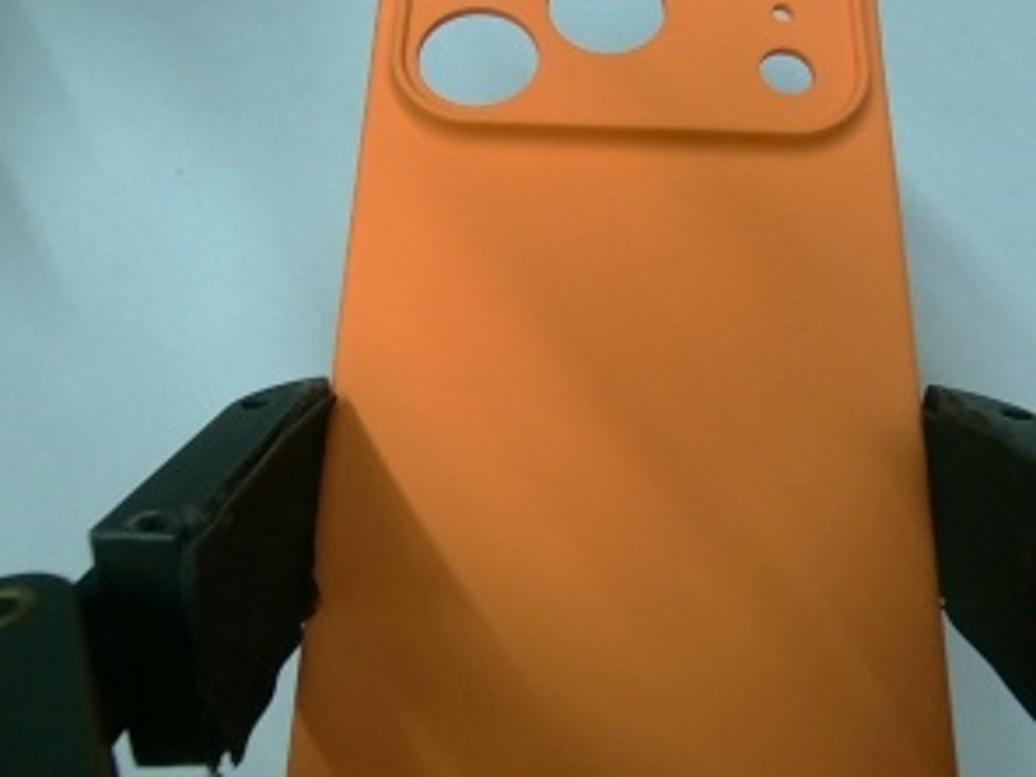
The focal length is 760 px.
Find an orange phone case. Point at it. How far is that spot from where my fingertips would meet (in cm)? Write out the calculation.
Where the fingertips would meet: pixel (606, 411), depth ≈ 11.2 cm
Orange phone case: pixel (631, 575), depth ≈ 7.9 cm
Ahead = object depth - fingertip depth = 7.9 - 11.2 = -3.3 cm
Right of the fingertips ≈ 0.0 cm
Down from the fingertips ≈ 1.5 cm
Distance = sqrt(ahead^2 + right^2 + down^2) = sqrt((-3.3)^2 + 0.0^2 + 1.5^2) = 3.6 cm
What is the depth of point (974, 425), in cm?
7.8
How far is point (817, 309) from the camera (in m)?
0.087
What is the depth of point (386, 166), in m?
0.092
